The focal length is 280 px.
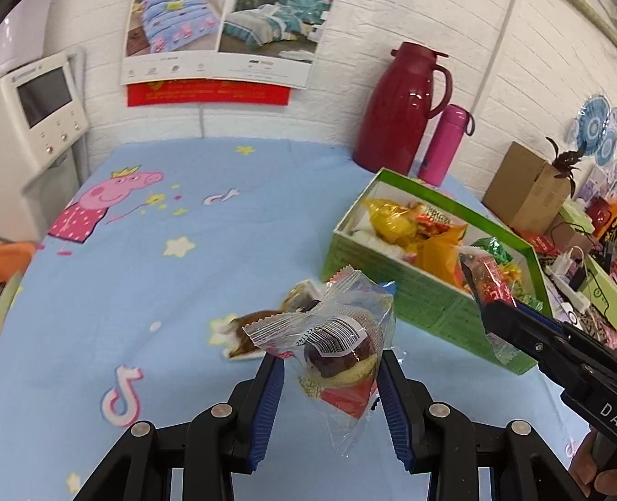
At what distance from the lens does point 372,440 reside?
182 millimetres

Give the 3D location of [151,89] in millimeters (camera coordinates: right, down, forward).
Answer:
(-338, -354, 461)

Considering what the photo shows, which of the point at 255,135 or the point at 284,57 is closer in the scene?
the point at 284,57

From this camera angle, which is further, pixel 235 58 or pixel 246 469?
pixel 235 58

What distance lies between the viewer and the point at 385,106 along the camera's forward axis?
1.642 feet

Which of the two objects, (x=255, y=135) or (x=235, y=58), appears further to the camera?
(x=255, y=135)

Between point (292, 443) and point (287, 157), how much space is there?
502 millimetres

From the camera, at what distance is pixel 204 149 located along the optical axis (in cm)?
53.2

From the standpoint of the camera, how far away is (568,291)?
0.527 metres

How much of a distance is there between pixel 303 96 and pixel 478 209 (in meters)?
0.466

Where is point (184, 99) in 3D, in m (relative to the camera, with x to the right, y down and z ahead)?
(-0.266, -0.327, 0.498)

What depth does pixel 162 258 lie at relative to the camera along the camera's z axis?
0.961 feet

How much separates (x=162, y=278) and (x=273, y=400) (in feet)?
0.756

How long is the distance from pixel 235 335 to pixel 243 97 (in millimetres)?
498

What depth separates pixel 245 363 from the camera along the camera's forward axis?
8.64 inches

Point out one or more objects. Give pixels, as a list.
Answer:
- clear-wrapped small cake (342,352)

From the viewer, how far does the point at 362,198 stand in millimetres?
336

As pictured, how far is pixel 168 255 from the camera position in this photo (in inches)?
11.74
